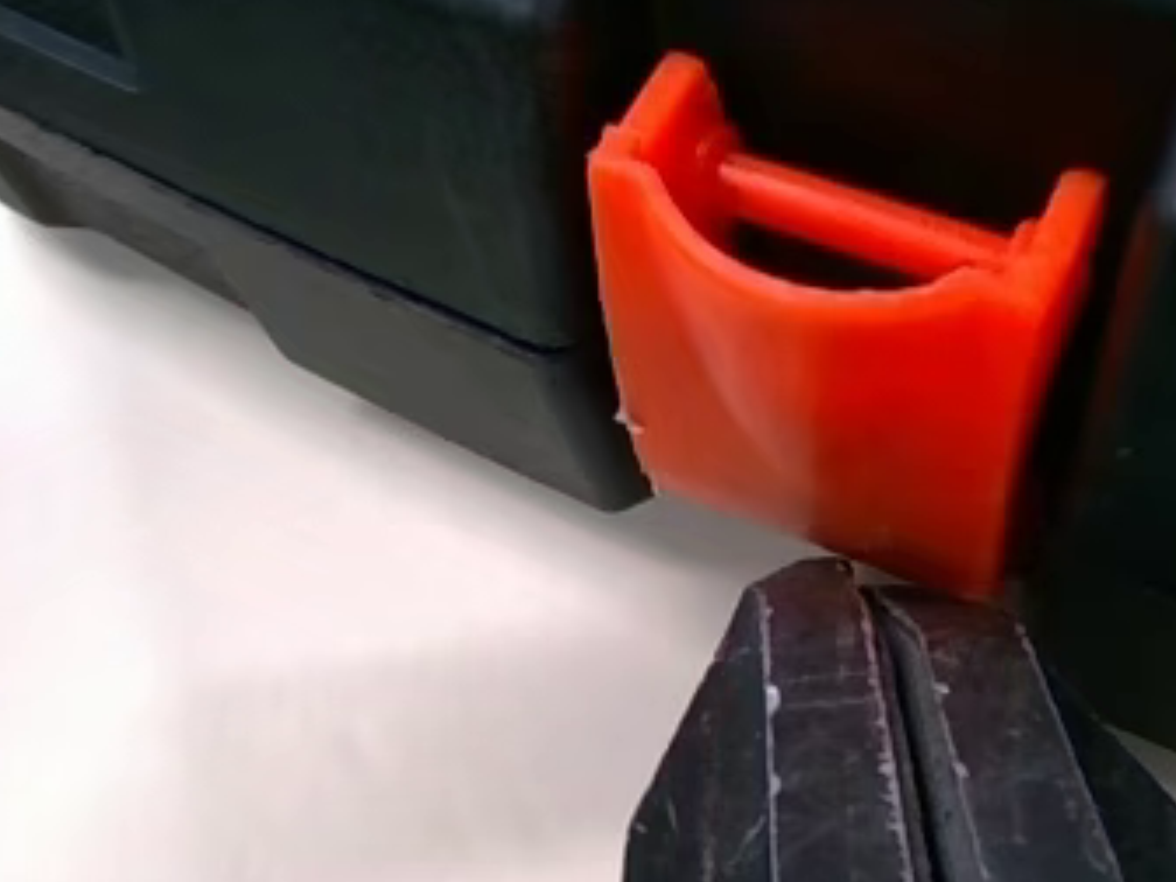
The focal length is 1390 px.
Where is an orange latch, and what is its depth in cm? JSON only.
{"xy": [845, 379], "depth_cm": 6.9}
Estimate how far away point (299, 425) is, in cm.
12.6
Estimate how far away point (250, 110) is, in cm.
8.4
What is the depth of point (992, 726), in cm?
7.2
